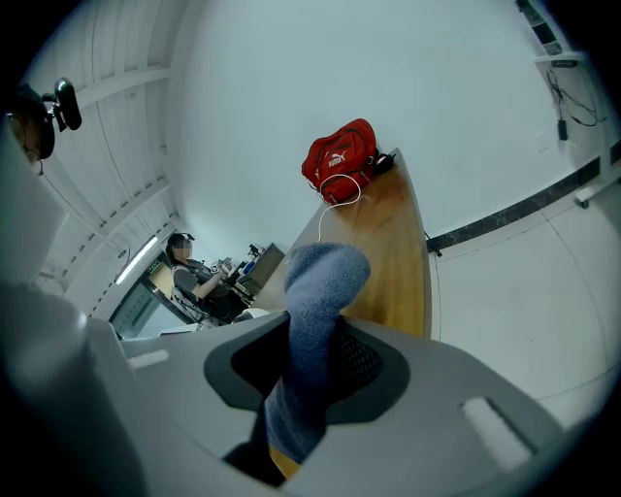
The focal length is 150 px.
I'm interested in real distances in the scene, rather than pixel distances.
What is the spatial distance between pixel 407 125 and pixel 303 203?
2.787ft

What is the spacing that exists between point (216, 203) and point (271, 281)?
5.317 feet

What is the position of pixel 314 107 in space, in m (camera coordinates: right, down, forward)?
(0.023, -0.733, 0.615)

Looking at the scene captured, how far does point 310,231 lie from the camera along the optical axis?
2.290 ft

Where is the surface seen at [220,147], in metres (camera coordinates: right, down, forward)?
(-0.796, -0.861, 1.039)

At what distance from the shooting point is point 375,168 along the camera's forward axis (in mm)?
519

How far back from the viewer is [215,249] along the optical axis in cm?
285.0

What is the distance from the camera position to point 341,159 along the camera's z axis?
54.2 cm

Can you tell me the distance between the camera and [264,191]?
1209 mm

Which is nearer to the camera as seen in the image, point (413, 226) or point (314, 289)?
point (314, 289)

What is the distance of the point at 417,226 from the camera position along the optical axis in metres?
0.19

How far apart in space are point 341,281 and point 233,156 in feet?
4.67

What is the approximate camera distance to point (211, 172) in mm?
1314

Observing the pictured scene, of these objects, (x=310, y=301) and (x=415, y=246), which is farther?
(x=415, y=246)

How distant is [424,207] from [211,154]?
1.83 m

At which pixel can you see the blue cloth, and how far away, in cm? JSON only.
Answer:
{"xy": [315, 331], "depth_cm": 8.1}

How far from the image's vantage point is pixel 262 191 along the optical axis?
1218 mm

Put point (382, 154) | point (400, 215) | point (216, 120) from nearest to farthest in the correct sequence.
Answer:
point (400, 215) < point (382, 154) < point (216, 120)
